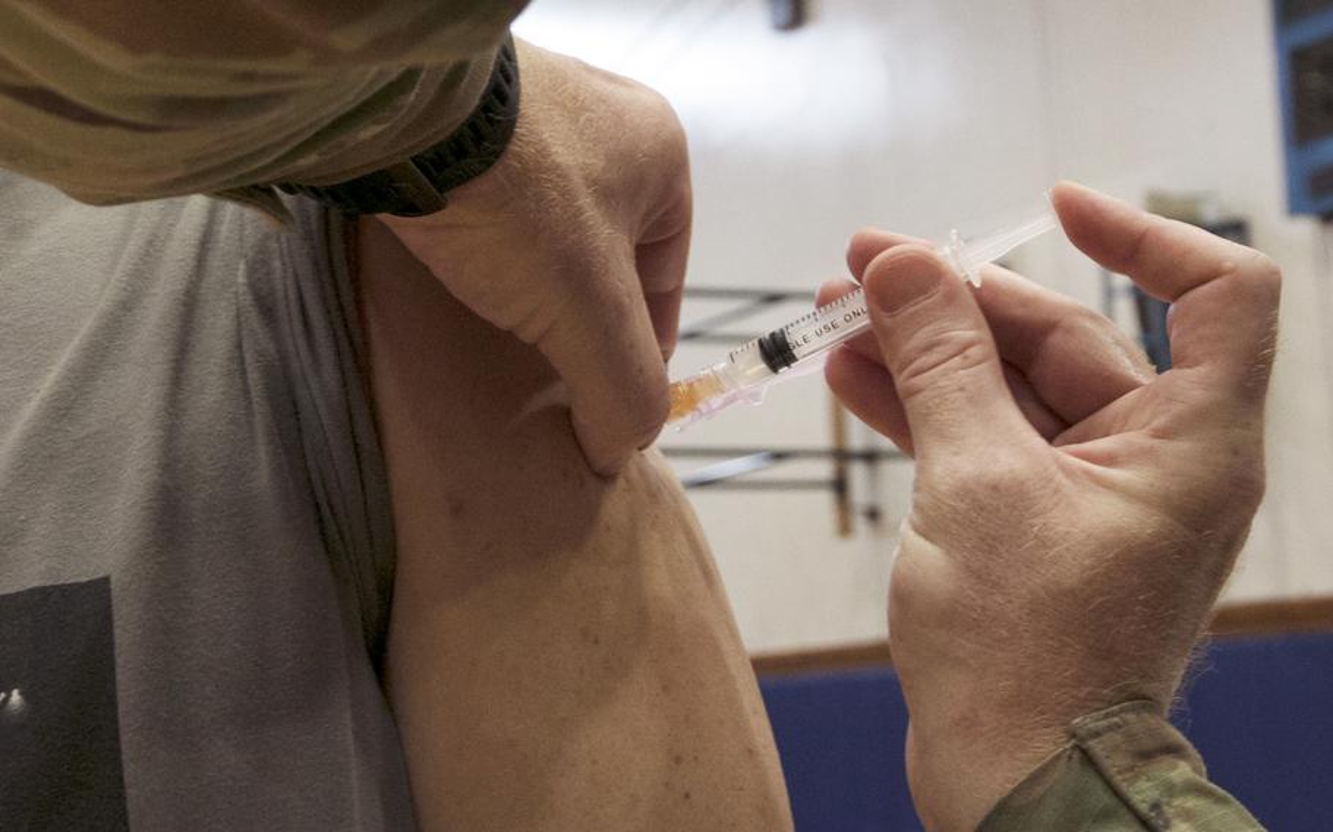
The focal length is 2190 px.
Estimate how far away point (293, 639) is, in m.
0.425
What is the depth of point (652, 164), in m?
0.449
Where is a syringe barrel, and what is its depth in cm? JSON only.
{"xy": [815, 331], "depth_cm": 50.7}
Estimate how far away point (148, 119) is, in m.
0.331
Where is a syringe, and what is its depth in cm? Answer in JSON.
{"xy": [822, 331], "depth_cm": 50.4}
